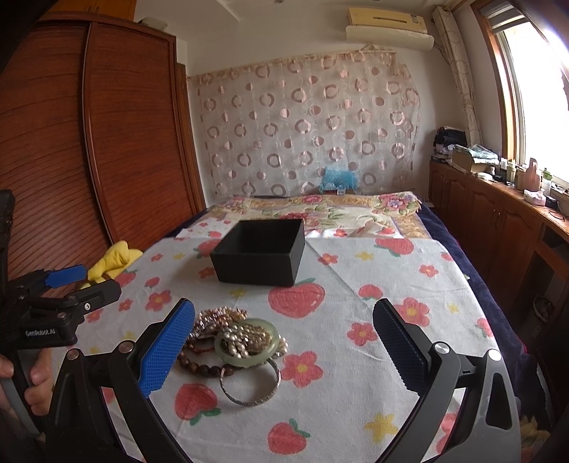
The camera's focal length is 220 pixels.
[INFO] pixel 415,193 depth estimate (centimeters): 191.5
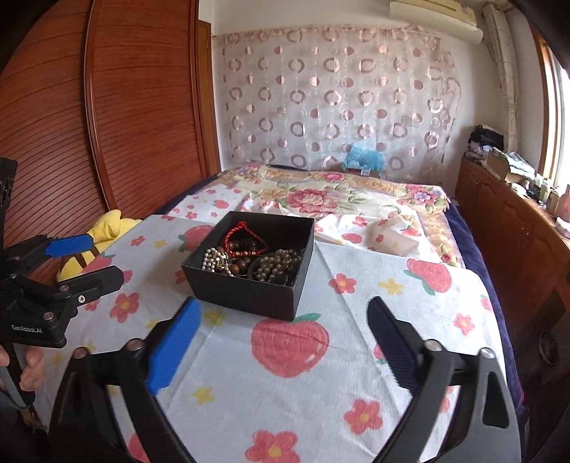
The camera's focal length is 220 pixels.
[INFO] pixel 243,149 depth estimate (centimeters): 213.3
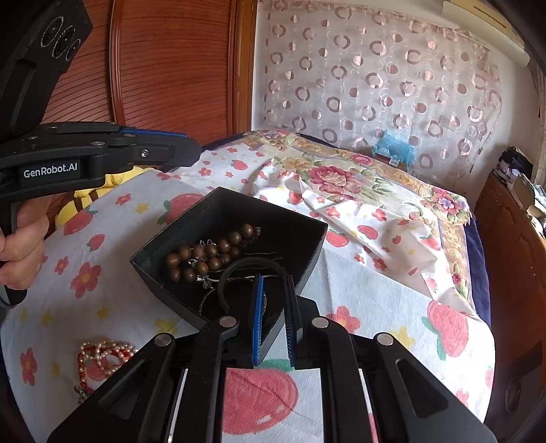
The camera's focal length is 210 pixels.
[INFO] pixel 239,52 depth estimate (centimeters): 90.8
